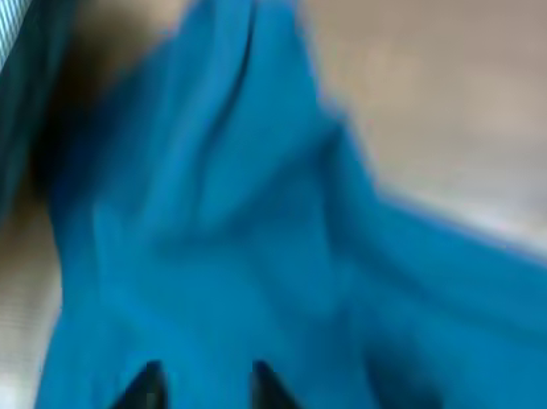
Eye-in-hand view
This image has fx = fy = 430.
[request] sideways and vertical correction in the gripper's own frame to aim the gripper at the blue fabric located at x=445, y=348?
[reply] 15.2 centimetres right; 11.8 centimetres down
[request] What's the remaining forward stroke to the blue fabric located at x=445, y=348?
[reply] 14.4 centimetres
